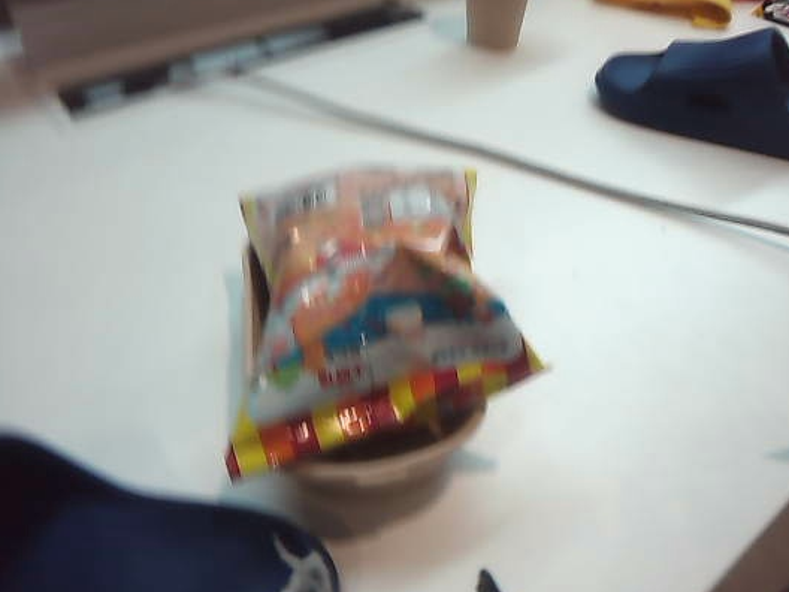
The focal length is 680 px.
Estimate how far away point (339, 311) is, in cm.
29.0
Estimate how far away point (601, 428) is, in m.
0.376
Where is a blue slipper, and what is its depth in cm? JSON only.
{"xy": [740, 93], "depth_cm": 56.3}
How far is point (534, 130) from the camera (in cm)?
59.0
